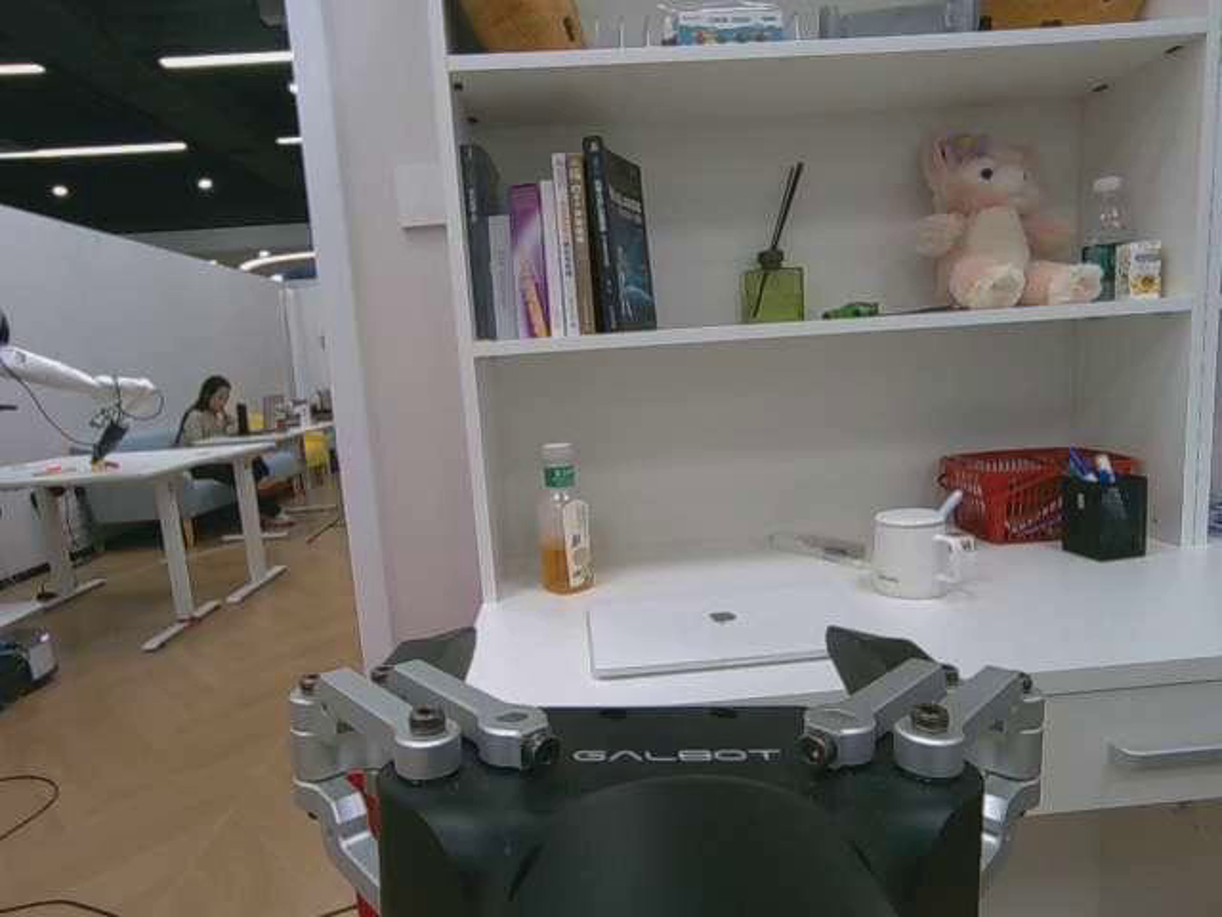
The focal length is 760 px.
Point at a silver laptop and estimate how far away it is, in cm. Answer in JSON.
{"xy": [646, 635], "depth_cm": 82.6}
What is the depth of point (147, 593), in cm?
385.0
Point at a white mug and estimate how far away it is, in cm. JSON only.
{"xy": [919, 558], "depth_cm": 90.2}
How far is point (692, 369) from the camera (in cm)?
121.6
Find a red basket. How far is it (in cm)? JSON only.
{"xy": [1012, 486], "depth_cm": 108.7}
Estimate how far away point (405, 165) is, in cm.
115.0
